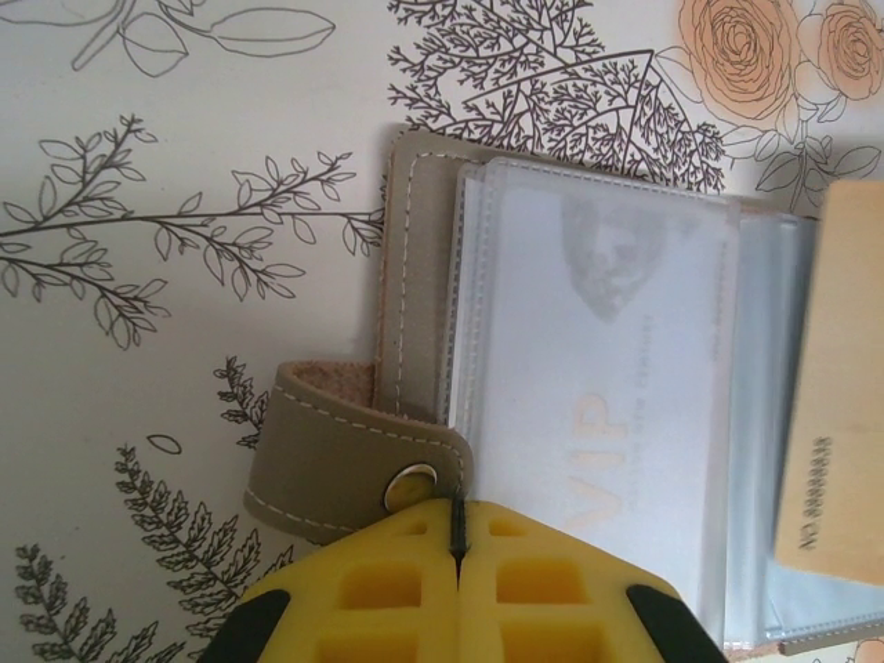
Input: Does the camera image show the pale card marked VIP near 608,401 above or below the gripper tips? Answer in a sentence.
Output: In the camera image, the pale card marked VIP near 608,401 is above the gripper tips.
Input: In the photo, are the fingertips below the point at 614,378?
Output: Yes.
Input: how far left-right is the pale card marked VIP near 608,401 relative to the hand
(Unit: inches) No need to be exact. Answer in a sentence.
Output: I need to move sideways to line up with the pale card marked VIP near 608,401, and the move is 1 inch to the right.
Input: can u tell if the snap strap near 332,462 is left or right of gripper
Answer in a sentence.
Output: Measured against the claw, the snap strap near 332,462 lies left.
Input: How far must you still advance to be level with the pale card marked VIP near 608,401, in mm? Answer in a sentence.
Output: For the fingertips to be even with the pale card marked VIP near 608,401, the arm must advance 17 millimetres.
